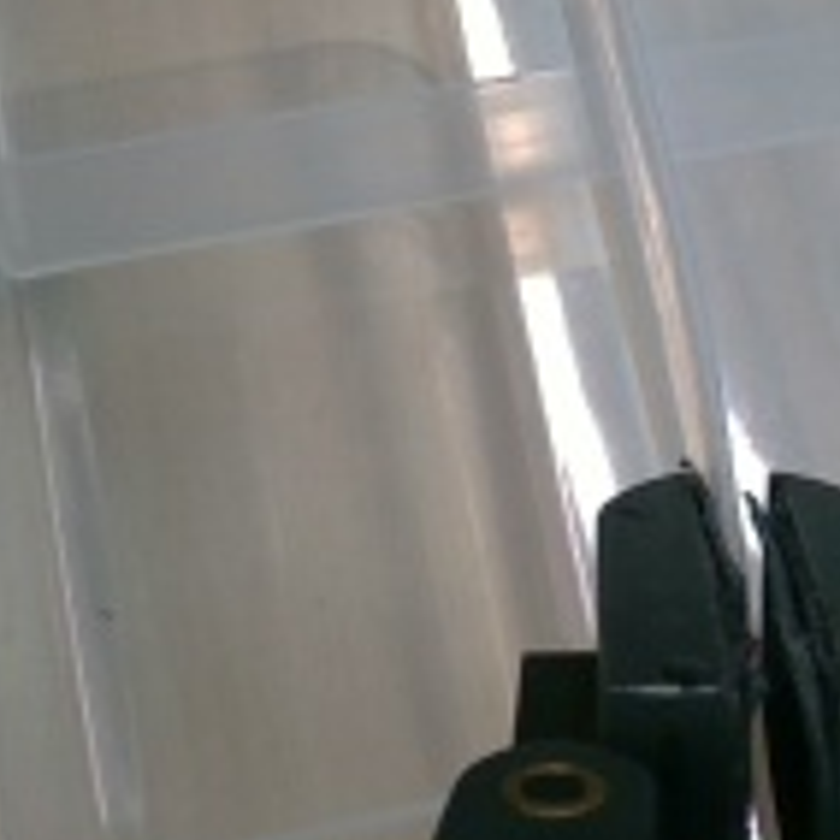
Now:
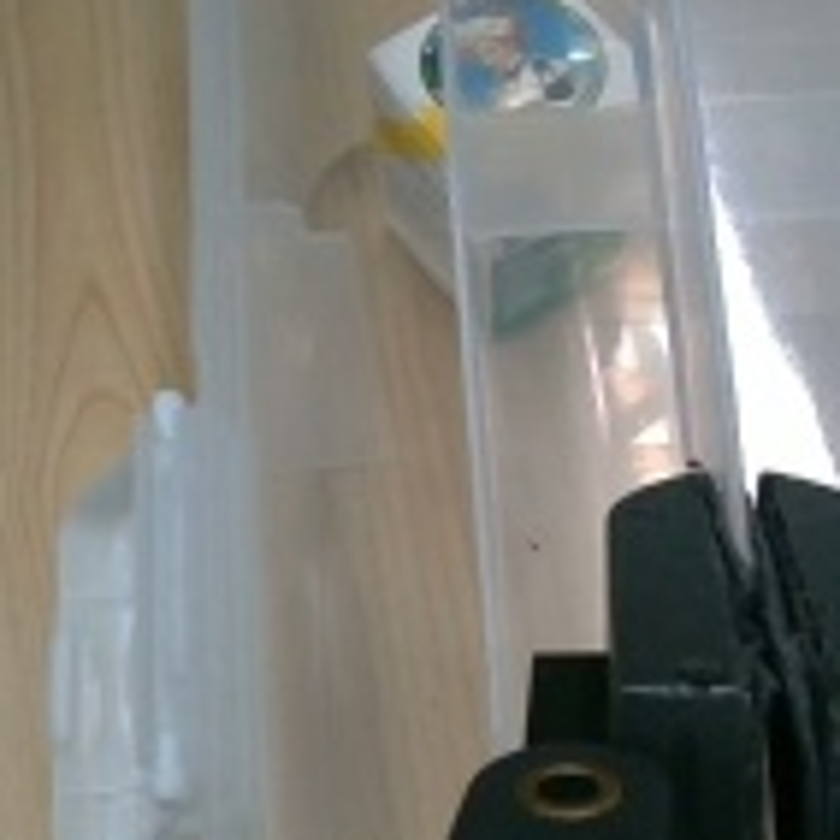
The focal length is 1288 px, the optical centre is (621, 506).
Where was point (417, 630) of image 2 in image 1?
out of view
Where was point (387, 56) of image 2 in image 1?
out of view
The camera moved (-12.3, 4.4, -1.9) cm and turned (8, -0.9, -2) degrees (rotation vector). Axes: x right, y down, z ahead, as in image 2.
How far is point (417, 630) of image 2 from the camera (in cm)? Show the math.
Same point in image 1: out of view, so can't triangulate
Estimated depth ≈ 28.1 cm
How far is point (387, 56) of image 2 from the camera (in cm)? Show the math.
Same point in image 1: out of view, so can't triangulate
Estimated depth ≈ 26.1 cm
